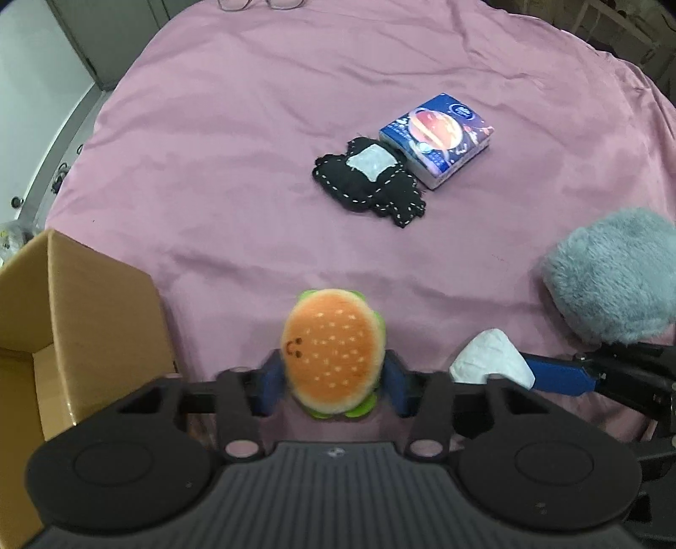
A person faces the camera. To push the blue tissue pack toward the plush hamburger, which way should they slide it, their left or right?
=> Right.
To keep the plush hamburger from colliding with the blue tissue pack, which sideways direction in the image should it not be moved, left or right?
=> Right.
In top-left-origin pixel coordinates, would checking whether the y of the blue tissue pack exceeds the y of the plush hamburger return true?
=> No.
